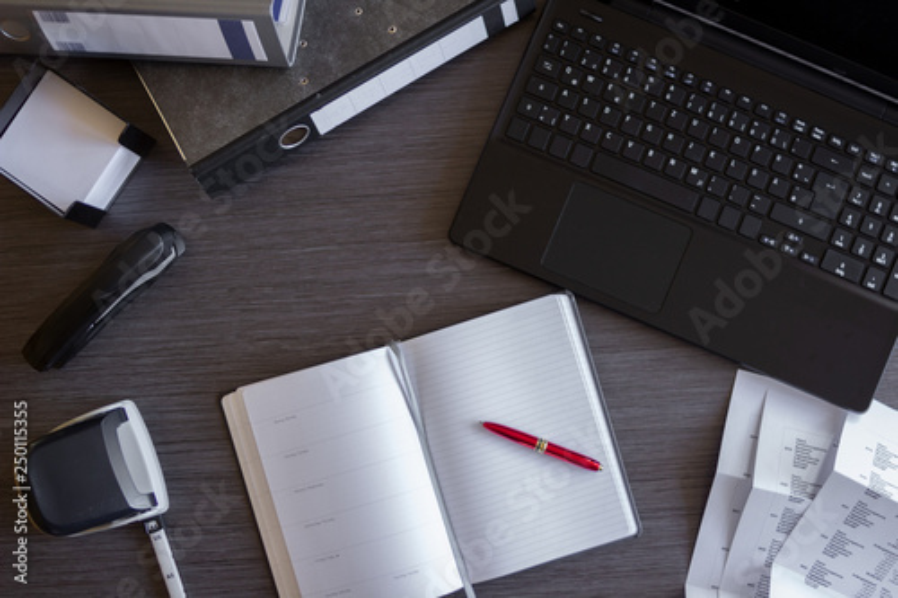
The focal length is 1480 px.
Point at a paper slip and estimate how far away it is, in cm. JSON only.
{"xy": [760, 483], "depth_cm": 120.8}
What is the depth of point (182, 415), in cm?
124.2
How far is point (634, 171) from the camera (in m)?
1.236
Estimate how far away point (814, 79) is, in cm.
124.1
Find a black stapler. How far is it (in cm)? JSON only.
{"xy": [103, 295], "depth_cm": 120.7}
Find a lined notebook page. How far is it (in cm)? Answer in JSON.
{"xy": [503, 471], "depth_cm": 121.4}
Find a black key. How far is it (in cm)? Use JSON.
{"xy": [645, 182], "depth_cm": 123.4}
